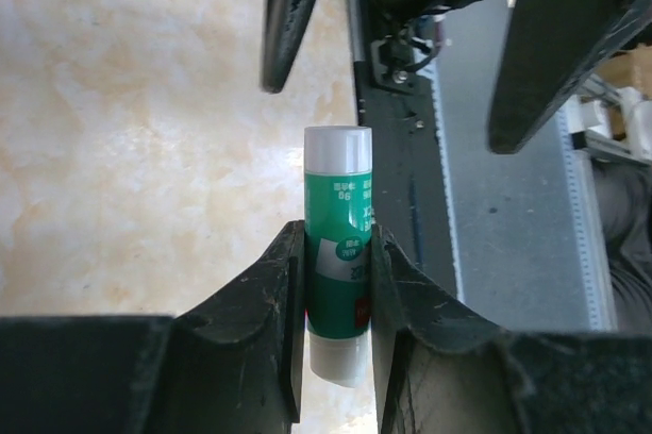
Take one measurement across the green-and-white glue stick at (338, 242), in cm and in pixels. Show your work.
Real size ~ 7.4 cm
Edges: (338, 127), (338, 384)
Size in the image = 384 - 127 = 257 px
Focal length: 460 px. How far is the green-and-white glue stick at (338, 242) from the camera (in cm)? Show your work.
Depth = focal length * real size / size in the image = 460 * 7.4 / 257 = 13.2 cm
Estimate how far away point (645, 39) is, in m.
3.37
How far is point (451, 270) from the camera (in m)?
0.47
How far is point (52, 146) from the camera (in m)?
0.24
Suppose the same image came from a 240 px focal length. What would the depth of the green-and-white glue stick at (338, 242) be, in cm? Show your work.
Depth = focal length * real size / size in the image = 240 * 7.4 / 257 = 6.9 cm
